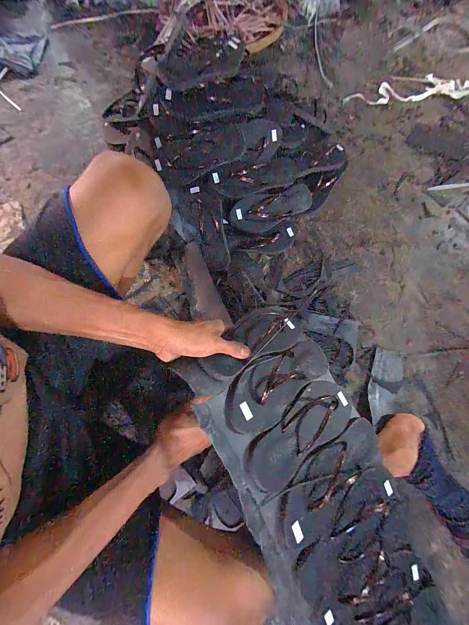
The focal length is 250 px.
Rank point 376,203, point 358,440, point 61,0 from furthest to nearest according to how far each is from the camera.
point 61,0 > point 376,203 > point 358,440

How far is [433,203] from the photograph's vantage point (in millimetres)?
753

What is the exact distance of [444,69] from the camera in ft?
3.516

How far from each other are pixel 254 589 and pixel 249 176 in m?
0.749

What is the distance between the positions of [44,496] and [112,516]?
84 millimetres

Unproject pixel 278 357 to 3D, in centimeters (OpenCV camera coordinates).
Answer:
(7.7, 7.7, 43.4)

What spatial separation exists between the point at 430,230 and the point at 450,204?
117mm

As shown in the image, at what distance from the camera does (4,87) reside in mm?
881

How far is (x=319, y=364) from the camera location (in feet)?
1.543

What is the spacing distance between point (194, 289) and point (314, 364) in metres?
0.361

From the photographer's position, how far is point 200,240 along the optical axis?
0.670 meters

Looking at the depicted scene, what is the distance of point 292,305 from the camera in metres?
0.644

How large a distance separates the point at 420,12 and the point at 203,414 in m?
1.737

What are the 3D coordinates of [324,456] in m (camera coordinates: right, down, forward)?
(0.141, 0.224, 0.392)

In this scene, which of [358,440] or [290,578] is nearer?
[290,578]

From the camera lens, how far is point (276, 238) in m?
0.688

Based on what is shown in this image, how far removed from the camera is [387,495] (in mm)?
431

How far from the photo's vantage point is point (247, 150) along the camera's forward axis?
62.8cm

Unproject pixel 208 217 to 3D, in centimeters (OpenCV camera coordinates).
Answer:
(-6.8, -24.9, 65.6)

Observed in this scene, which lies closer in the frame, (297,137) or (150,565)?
(150,565)

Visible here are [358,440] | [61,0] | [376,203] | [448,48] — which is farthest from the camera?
[448,48]

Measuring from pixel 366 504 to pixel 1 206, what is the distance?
3.638 ft
